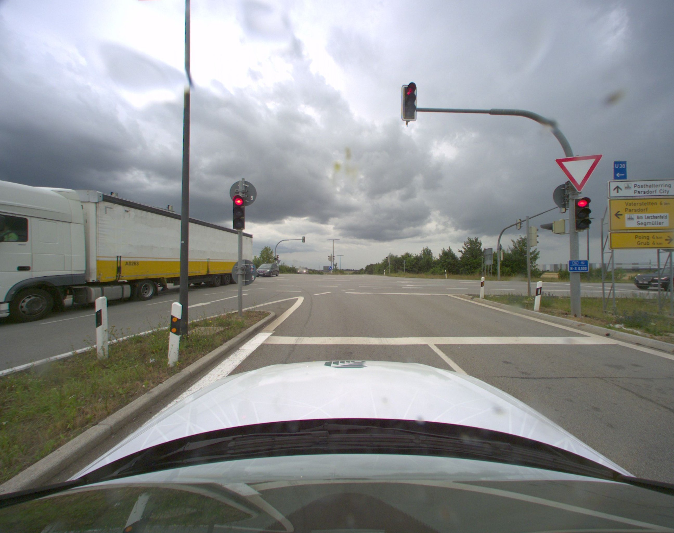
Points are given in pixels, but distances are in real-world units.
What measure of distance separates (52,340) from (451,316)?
31.3 ft

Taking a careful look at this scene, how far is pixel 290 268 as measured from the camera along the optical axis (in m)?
60.5

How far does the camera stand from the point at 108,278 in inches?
364

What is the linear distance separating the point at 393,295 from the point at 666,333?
8.70m

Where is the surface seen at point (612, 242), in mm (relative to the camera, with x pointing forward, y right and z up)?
(8495, 9113, 733)

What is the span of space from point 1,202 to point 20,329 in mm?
3336

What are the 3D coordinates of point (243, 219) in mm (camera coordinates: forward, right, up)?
(6915, -2695, 1236)

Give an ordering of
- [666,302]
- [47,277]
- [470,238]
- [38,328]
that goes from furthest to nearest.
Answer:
1. [470,238]
2. [666,302]
3. [47,277]
4. [38,328]

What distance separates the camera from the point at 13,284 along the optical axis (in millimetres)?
6682

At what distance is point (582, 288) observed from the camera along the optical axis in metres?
18.2

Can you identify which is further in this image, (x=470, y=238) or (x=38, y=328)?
(x=470, y=238)

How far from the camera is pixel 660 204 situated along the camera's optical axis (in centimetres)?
839

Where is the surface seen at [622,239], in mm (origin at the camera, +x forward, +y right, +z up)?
(8467, 9415, 861)

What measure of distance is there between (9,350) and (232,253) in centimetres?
1419

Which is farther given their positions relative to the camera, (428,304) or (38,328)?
(428,304)

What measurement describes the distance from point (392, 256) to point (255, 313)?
48.3 m

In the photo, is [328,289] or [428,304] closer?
[428,304]

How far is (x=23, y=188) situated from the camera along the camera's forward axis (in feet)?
24.4

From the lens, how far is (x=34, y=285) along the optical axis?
709 centimetres

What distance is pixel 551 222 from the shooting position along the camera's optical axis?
7.75 m

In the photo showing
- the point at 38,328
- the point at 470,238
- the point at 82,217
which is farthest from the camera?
the point at 470,238

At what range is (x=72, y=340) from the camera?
5.25 m

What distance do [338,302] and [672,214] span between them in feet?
38.4
